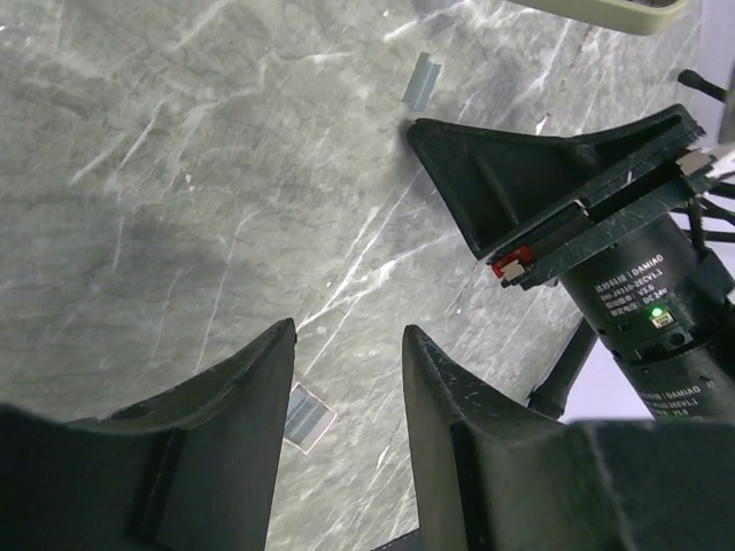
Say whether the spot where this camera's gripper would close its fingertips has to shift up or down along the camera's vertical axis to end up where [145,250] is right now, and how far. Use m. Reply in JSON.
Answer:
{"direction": "up", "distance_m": 0.028}

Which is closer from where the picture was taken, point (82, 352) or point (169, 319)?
point (82, 352)

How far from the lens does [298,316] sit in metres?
0.243

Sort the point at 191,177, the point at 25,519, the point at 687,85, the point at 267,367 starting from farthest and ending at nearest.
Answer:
the point at 687,85
the point at 191,177
the point at 267,367
the point at 25,519

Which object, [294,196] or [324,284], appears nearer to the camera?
[294,196]

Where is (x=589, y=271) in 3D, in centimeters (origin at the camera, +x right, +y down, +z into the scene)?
(10.1, -0.3, 20.2)

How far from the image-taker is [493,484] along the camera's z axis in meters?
0.052

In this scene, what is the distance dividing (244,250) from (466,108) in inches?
6.67

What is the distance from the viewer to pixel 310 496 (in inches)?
12.74

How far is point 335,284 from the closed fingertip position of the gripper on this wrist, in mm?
107

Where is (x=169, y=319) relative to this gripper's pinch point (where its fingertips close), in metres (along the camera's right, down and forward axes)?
(-0.077, 0.000, 0.039)

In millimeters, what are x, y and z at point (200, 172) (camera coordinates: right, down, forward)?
(-64, -41, 173)

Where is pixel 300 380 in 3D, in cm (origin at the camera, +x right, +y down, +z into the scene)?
(-3.9, 6.0, 26.5)

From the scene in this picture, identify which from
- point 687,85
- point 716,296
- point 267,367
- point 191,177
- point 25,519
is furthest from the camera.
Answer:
point 687,85

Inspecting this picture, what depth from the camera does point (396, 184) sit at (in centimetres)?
26.0

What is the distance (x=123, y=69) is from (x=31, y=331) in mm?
93

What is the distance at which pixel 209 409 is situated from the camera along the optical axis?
0.077 m

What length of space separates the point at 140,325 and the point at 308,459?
0.169 m

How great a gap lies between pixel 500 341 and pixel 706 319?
0.960 ft

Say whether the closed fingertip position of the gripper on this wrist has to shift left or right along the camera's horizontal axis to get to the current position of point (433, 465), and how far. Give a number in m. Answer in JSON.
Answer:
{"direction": "right", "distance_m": 0.019}

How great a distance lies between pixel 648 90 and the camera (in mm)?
518

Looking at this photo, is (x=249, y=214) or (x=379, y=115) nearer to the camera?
(x=249, y=214)

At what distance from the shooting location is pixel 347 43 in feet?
0.651

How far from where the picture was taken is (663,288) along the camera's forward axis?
0.191m

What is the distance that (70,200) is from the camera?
145 millimetres

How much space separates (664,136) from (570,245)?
5.4cm

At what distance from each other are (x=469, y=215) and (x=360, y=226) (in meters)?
0.061
